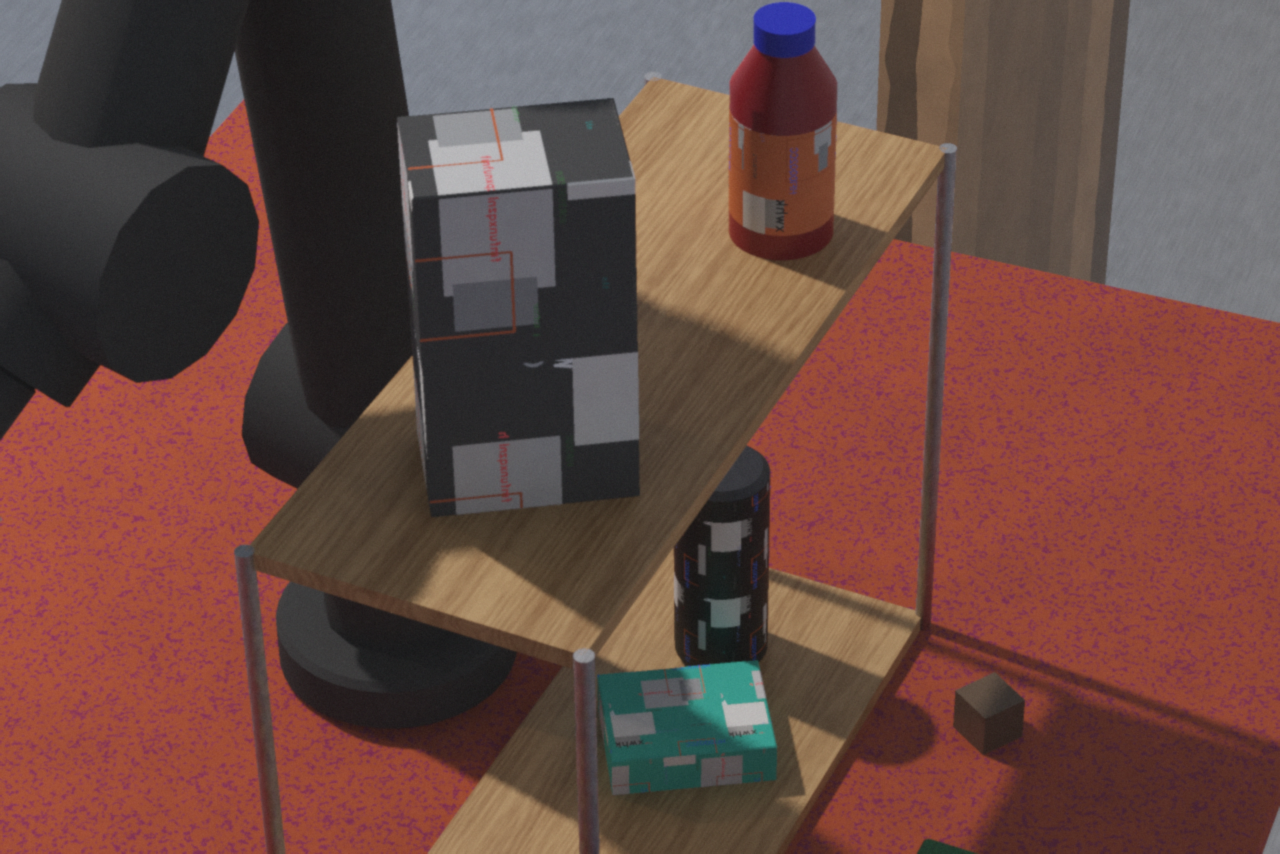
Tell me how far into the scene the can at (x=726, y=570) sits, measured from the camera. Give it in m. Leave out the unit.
1.9
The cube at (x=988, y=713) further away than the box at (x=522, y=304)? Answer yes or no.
Yes
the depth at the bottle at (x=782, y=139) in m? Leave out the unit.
1.7
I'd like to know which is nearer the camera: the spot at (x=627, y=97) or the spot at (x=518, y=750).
spot at (x=518, y=750)
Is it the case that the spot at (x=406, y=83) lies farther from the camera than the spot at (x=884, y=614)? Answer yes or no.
Yes
